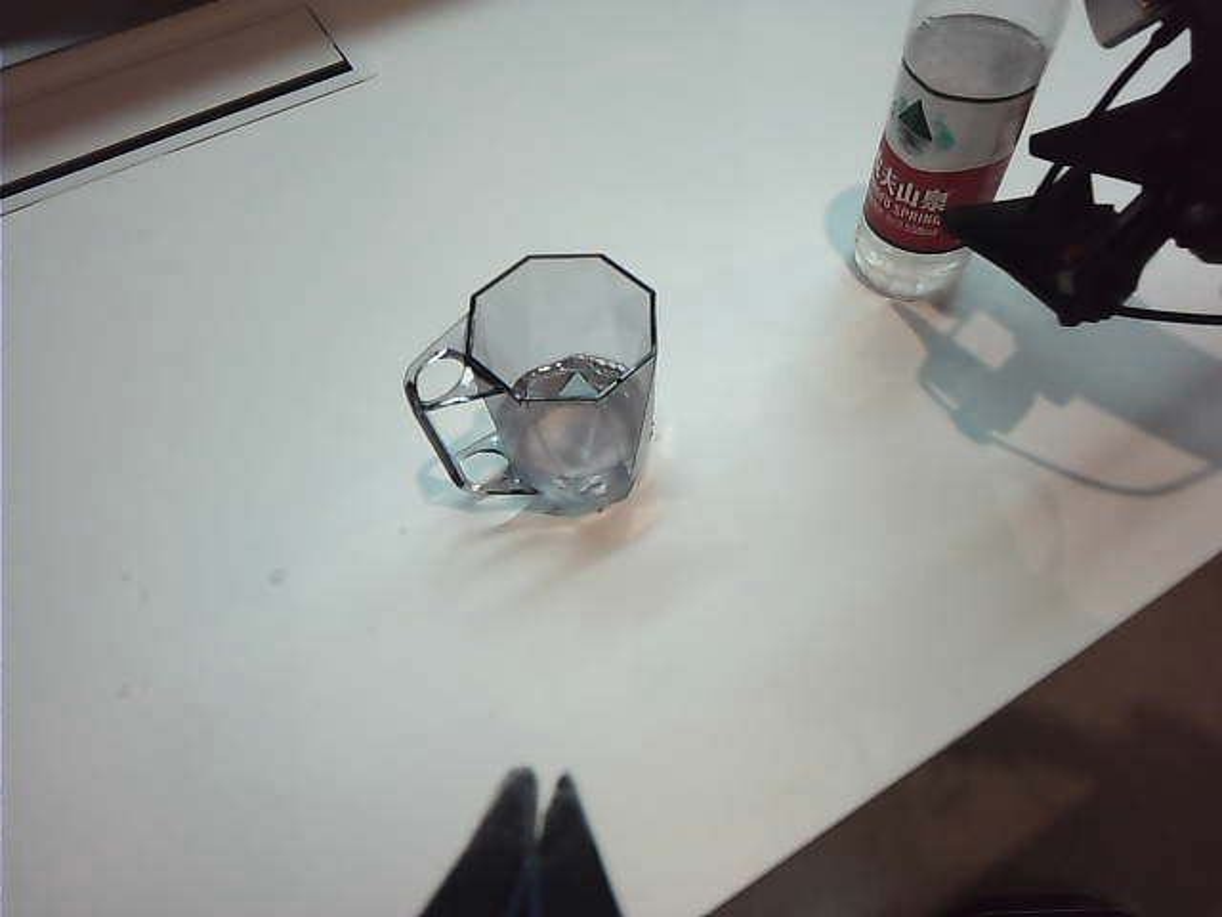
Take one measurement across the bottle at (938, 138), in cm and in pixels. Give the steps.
True size ≈ 5.8 cm
Endpoints: (886, 125), (1008, 156)
Apparent size = √((1008 - 886)² + (156 - 125)²) = 126 px
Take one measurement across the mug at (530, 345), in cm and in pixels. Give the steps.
True size ≈ 11.1 cm
Endpoints: (530, 256), (530, 495)
Apparent size = 495 - 256 = 239 px
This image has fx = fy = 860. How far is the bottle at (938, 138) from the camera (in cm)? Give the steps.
Depth = focal length · true size / apparent size = 860 · 5.8 / 126 = 39.6 cm
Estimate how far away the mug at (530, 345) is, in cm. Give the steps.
Depth = focal length · true size / apparent size = 860 · 11.1 / 239 = 39.9 cm
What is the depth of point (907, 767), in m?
0.355
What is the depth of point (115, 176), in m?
0.557
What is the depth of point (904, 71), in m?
0.397
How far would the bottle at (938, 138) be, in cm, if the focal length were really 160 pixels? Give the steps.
Depth = focal length · true size / apparent size = 160 · 5.8 / 126 = 7.4 cm
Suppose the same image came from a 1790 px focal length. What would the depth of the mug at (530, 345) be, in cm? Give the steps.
Depth = focal length · true size / apparent size = 1790 · 11.1 / 239 = 83.1 cm
